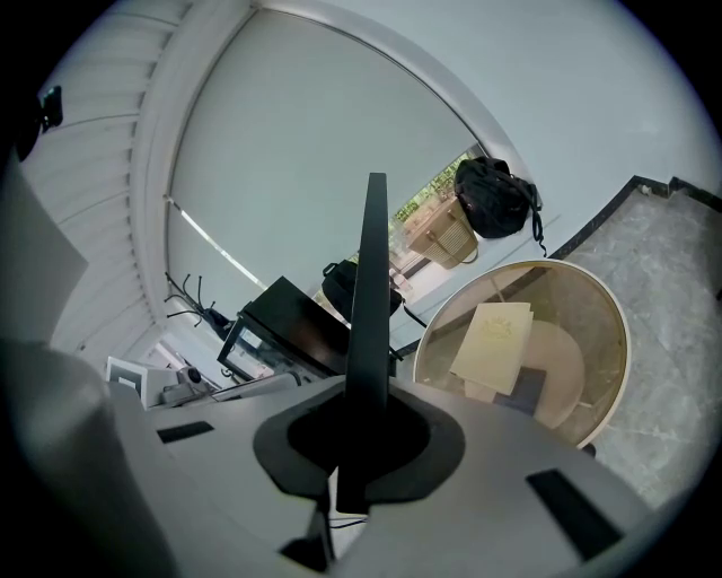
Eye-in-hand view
The direct distance between the surface at (454, 237) and the surface at (298, 168) works out to 99 centimetres.
In this image, the depth of the surface at (426, 338) is roughly 64 centimetres.
Depth-wise, the surface at (213, 268) exceeds the surface at (253, 367) by 61 centimetres.
The surface at (426, 338) lies at a distance from the surface at (304, 303) of about 76 centimetres.
From the viewpoint of this photo, the surface at (304, 303) is 105 centimetres away.
From where the picture was taken, the surface at (473, 247) is about 82 centimetres away.
The image puts the surface at (454, 237) at a depth of 80 centimetres.
Looking through the camera, the surface at (298, 168) is about 88 centimetres away.
